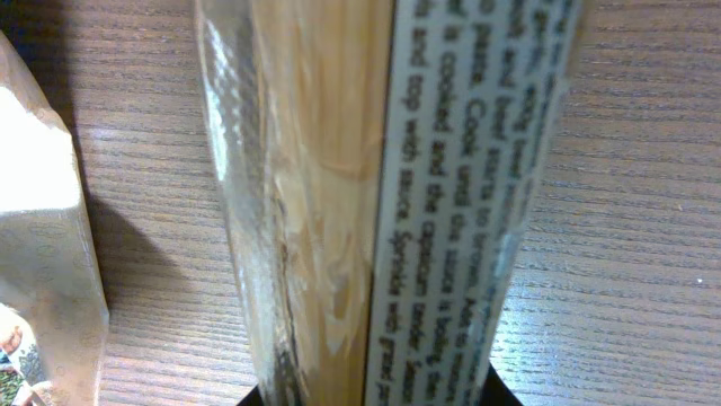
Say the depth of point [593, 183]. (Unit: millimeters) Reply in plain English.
It's 102mm away.

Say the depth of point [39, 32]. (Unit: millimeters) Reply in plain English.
It's 98mm away.

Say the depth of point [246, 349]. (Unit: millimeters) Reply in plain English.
It's 130mm away.

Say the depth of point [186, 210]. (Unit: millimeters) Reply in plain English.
It's 115mm away.

